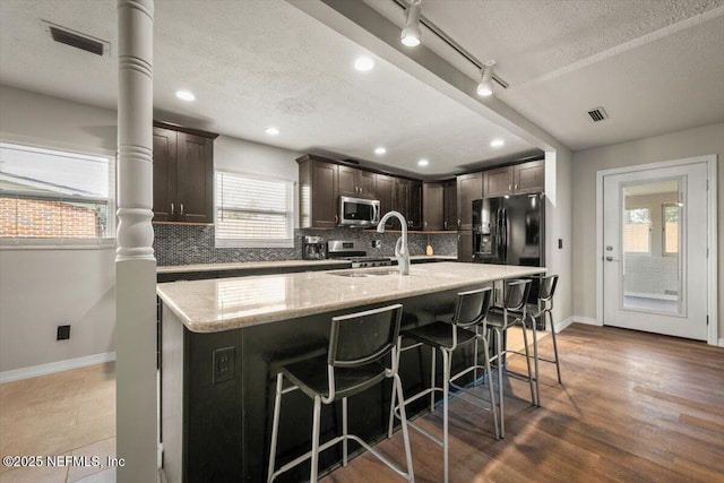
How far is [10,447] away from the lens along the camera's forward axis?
1.82 metres

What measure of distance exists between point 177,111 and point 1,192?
5.27ft

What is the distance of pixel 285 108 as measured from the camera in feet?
10.1

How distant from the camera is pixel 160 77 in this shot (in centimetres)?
249

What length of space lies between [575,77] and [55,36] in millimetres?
3699

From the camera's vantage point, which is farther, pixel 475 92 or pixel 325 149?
pixel 325 149

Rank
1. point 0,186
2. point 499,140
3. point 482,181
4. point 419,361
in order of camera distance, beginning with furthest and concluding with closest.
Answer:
1. point 482,181
2. point 499,140
3. point 0,186
4. point 419,361

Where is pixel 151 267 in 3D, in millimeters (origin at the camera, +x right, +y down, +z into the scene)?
(-810, 100, 1205)

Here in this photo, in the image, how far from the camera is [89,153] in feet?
10.0

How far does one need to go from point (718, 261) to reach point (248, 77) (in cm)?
526

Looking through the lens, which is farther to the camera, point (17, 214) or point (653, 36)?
point (17, 214)

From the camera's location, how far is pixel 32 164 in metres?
2.85

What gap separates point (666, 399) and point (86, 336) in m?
5.01

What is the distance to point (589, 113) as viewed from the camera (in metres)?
3.21

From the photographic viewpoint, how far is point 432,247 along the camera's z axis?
6586 mm

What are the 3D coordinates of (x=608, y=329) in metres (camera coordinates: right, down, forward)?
(3.28, 1.18, 4.18)

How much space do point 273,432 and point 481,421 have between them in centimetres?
142

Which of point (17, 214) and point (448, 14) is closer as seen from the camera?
point (448, 14)

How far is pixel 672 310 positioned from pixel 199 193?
578cm

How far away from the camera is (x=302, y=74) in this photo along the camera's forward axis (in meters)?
2.45

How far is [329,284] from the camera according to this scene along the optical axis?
1.81 metres

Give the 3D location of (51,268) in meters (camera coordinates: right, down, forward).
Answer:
(-2.86, 0.25, 2.89)

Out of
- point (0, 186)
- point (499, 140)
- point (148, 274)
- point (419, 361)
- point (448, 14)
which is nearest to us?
point (148, 274)
